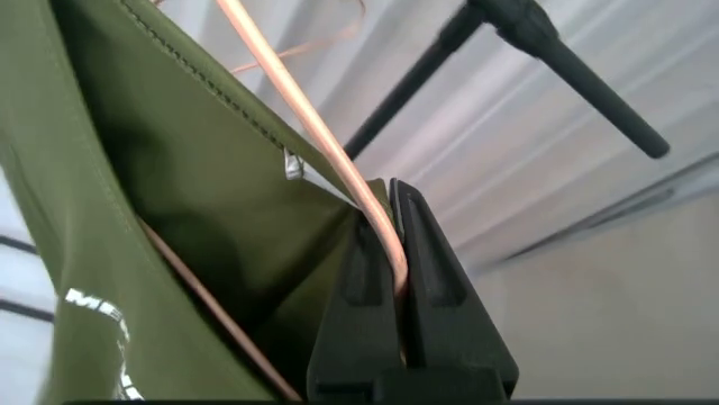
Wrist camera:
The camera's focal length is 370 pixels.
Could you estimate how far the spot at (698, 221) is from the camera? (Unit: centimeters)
98.1
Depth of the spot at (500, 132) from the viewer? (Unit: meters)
1.097
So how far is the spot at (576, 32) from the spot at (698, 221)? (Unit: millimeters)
626
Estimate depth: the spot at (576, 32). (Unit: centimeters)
85.4
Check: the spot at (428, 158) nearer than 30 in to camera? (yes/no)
No
